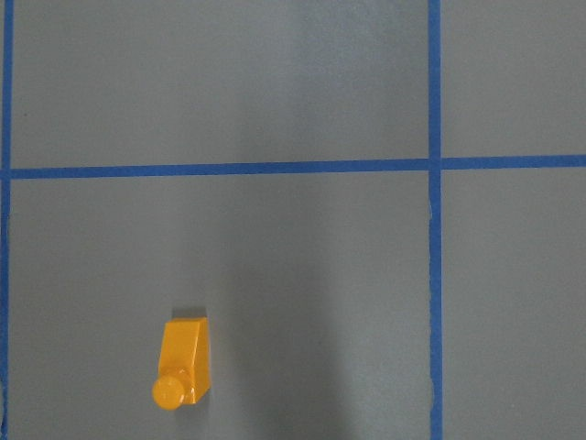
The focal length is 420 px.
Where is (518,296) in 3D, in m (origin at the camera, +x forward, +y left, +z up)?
(0.348, -0.185, -0.064)

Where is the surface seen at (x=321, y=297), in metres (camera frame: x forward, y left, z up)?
(0.368, -0.024, -0.068)

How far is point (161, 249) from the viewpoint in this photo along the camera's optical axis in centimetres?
38.7

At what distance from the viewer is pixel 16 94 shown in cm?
40.7

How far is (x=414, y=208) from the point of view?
0.359 meters

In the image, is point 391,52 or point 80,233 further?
point 80,233

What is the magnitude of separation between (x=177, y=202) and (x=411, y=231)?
0.209 m

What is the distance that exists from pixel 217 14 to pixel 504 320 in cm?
36.4

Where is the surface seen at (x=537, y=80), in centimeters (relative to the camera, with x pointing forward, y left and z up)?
(34.8, -20.0, 11.4)

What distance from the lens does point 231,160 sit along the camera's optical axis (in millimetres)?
380

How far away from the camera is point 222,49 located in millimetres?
382

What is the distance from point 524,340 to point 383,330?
0.373 ft

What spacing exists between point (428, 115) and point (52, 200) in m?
0.353

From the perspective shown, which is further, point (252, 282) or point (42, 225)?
point (42, 225)

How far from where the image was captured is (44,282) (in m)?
0.400

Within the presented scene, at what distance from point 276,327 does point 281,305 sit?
2.0cm

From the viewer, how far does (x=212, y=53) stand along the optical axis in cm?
38.3

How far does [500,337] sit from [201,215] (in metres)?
0.275

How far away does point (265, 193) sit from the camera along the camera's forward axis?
1.232 feet

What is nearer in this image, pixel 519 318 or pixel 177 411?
pixel 519 318

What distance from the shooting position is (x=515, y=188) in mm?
349
